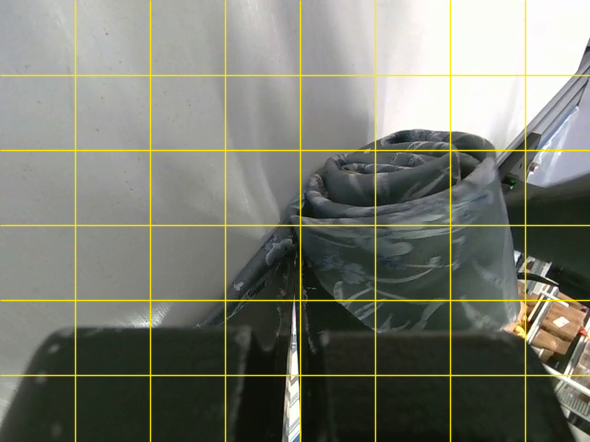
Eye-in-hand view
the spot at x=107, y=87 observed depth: 77 mm
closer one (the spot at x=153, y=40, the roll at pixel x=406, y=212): The spot at x=153, y=40
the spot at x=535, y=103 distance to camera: 346 mm
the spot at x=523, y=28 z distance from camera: 243 mm
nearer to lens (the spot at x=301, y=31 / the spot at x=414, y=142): The spot at x=301, y=31
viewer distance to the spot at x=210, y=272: 121 mm
